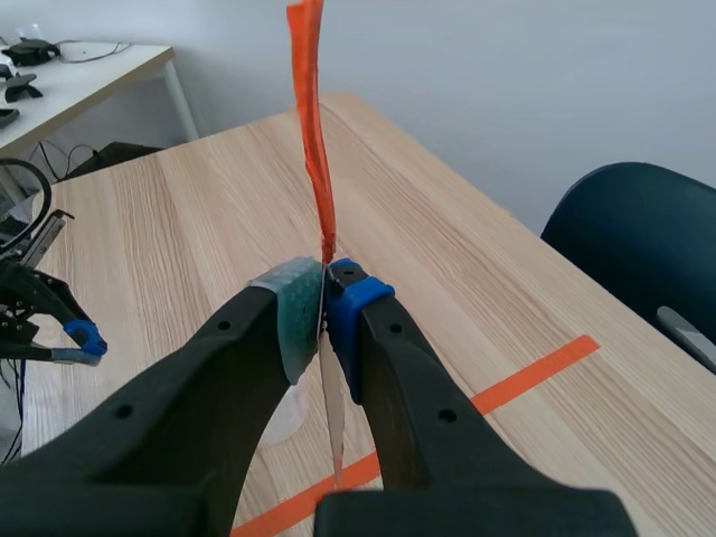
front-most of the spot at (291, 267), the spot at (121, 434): the spot at (121, 434)
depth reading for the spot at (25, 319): 341 mm
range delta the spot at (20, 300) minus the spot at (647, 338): -107 mm
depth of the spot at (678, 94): 827 mm
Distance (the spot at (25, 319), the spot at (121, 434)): 368 mm
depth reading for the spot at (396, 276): 524 mm
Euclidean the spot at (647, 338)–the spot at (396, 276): 269 mm
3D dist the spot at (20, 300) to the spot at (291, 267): 324 mm
